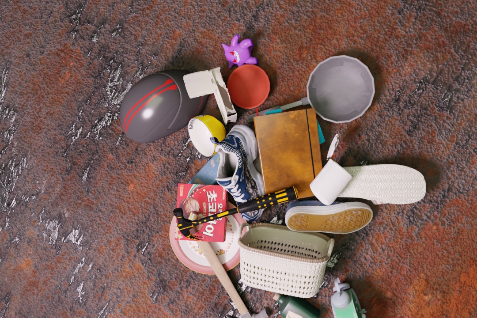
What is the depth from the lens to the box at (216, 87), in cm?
107.1
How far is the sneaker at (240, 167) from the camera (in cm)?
106.5
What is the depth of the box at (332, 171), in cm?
103.7
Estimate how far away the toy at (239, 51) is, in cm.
112.1
